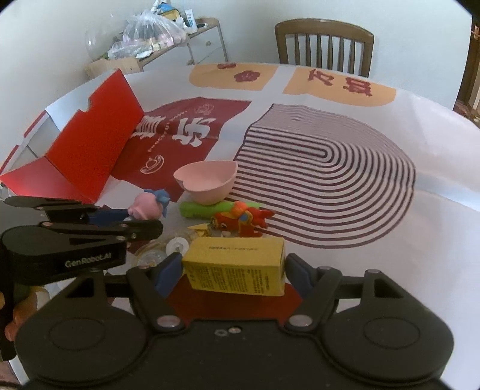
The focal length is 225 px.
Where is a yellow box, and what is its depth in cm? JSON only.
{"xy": [236, 266], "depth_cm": 12.3}
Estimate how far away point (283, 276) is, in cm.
12.7
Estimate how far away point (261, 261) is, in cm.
12.3
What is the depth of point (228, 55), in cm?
102.9
